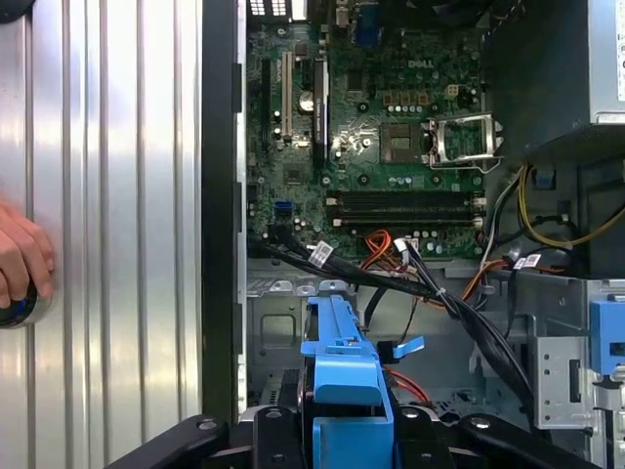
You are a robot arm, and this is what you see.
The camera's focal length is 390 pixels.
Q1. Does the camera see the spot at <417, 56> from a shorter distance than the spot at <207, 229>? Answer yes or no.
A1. No

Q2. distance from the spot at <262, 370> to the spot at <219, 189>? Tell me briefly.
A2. The distance of the spot at <262, 370> from the spot at <219, 189> is about 9.4 inches.

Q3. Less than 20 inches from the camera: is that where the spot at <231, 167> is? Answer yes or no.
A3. Yes

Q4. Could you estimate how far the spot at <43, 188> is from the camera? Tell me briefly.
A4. The spot at <43, 188> appears at a camera distance of 16.2 inches.

